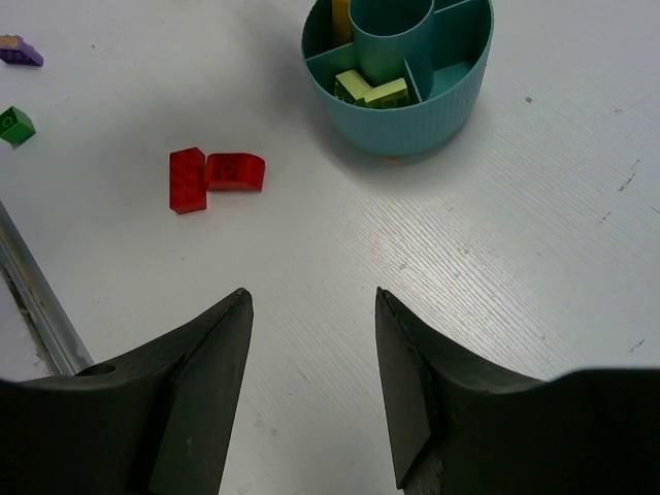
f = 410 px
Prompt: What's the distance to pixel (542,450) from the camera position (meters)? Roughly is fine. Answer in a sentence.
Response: I'd estimate 0.04 meters.

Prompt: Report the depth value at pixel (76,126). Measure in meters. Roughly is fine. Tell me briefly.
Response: Maybe 0.49 meters.

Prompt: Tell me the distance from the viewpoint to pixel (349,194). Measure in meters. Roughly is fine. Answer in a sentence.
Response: Its depth is about 0.39 meters.

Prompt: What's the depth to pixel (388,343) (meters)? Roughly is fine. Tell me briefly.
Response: 0.12 meters from the camera.

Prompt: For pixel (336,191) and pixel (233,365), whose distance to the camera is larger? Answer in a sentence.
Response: Pixel (336,191) sits farther back.

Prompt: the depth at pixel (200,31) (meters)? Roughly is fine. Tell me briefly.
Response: About 0.49 meters.

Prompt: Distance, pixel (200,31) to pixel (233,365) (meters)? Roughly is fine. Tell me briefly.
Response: Roughly 0.49 meters.

